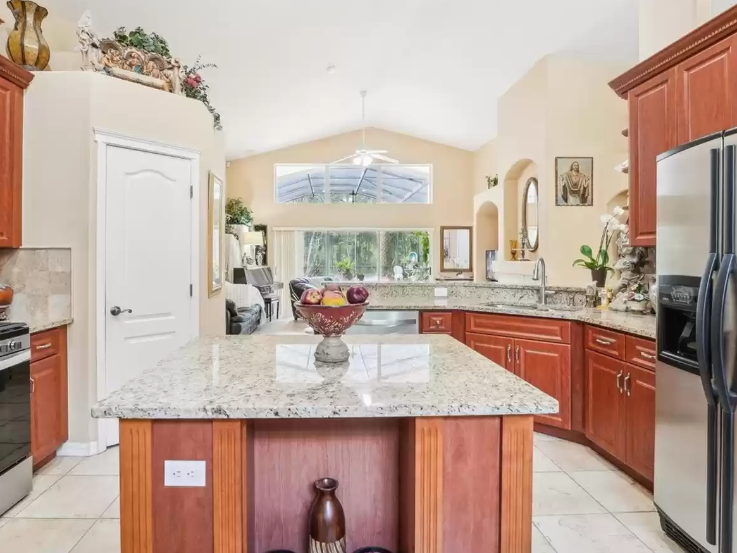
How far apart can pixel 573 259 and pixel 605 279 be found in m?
1.49

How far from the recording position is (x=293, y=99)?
6510 mm

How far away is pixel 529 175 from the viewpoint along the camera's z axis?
610 centimetres

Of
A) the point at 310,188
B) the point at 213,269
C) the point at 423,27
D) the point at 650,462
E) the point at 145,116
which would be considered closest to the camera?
the point at 650,462

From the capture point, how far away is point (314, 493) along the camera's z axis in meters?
1.64

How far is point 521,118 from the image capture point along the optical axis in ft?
19.3

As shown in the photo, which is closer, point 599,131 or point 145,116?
point 145,116

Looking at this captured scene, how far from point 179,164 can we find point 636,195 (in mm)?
3049

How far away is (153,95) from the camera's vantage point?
3111mm

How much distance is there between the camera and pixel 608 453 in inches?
123

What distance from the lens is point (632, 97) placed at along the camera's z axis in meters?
2.93

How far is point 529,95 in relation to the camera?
222 inches

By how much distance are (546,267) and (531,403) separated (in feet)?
14.3

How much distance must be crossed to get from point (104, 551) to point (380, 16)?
4.53 m

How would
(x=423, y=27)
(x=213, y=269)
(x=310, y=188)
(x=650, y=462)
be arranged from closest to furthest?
(x=650, y=462), (x=213, y=269), (x=423, y=27), (x=310, y=188)

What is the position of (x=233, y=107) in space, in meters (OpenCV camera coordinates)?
(-1.87, -2.33, 6.15)

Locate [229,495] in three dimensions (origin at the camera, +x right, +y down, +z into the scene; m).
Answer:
(-0.39, 0.61, 1.29)

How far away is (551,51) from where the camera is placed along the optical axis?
512cm

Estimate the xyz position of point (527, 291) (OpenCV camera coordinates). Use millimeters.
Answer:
(1358, 123, 4116)

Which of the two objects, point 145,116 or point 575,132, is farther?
point 575,132

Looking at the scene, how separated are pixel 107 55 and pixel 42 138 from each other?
712mm

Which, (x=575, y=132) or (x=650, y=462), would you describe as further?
(x=575, y=132)

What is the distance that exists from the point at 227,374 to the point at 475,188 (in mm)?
8776
